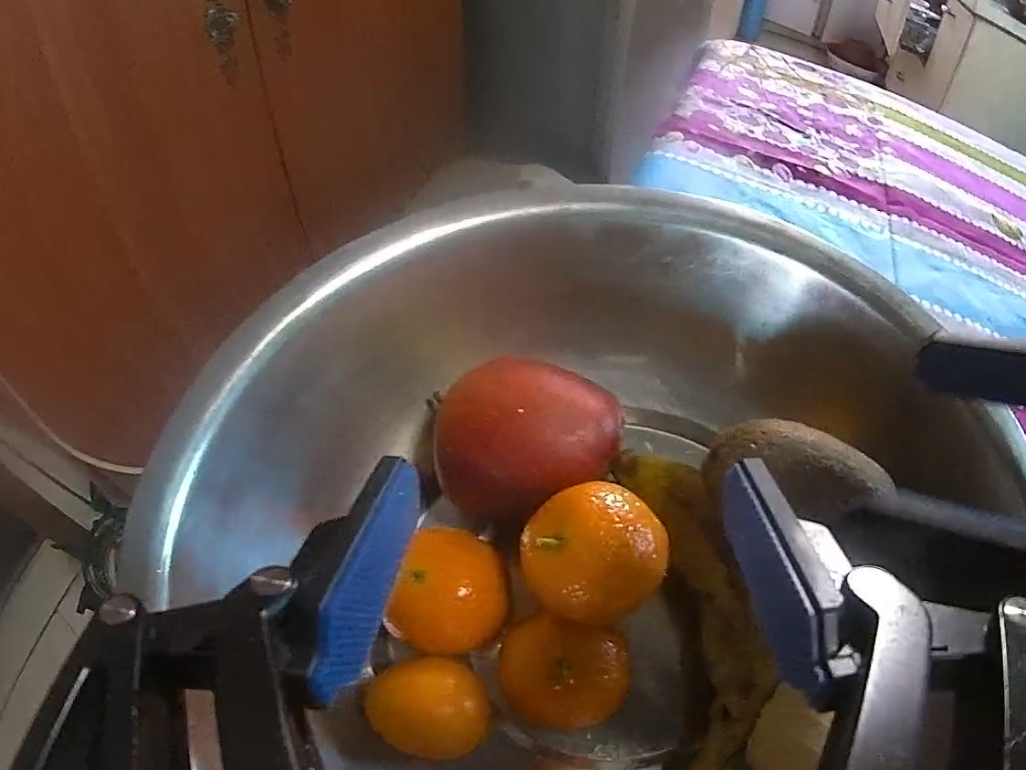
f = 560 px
Question: If this photo were mirrored horizontally, would the brown kiwi appear to the left or right of the red apple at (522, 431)?
Answer: Left.

Question: Suppose the red apple gets towed away from the brown kiwi. Which side of the red apple is at the back, right or left?
Answer: Right.

